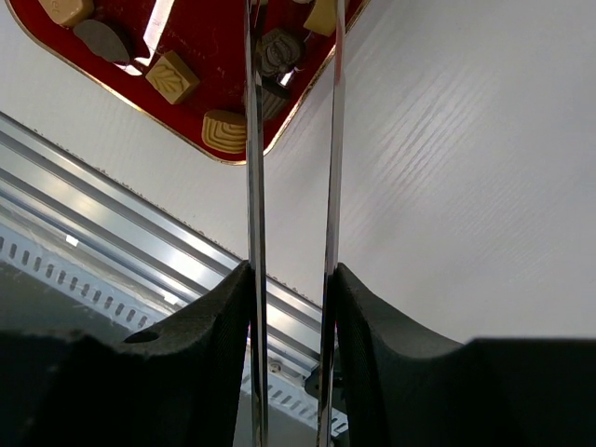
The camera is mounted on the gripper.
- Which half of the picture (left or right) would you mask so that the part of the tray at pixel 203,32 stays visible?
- right
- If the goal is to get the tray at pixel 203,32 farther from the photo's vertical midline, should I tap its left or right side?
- right
